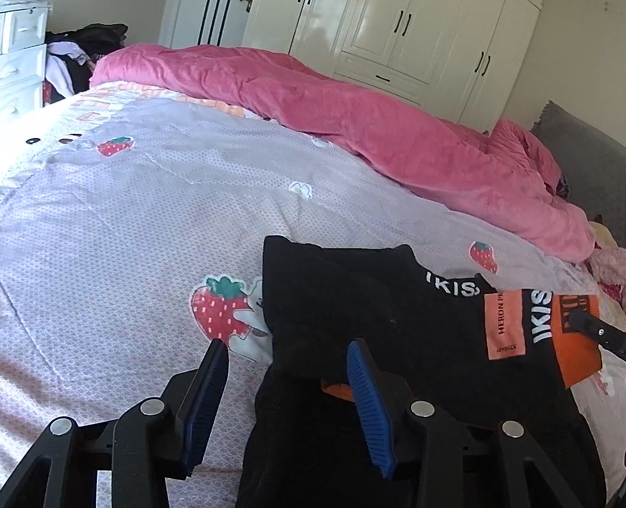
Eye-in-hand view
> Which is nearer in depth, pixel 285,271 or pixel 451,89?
pixel 285,271
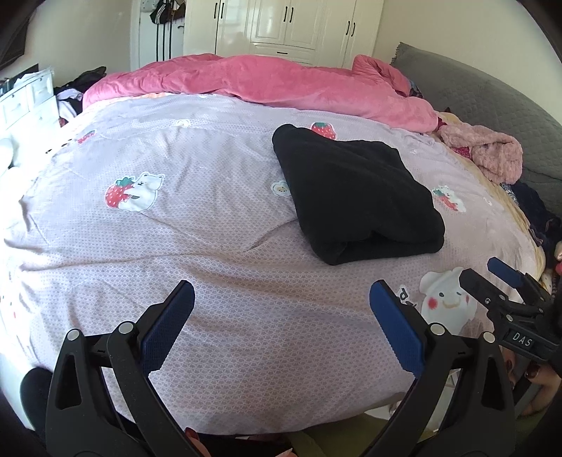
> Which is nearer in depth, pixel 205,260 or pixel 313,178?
pixel 205,260
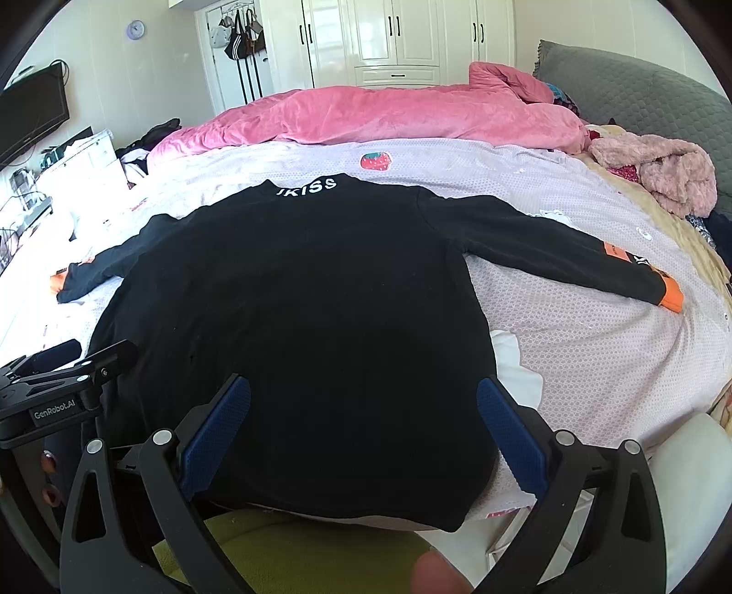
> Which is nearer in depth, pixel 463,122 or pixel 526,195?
pixel 526,195
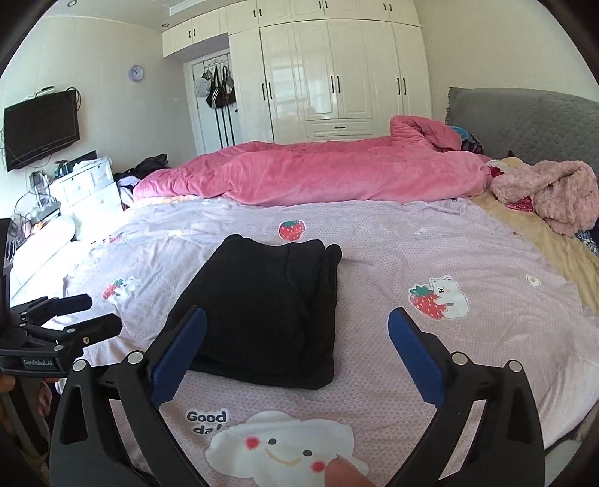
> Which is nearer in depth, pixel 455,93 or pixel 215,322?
pixel 215,322
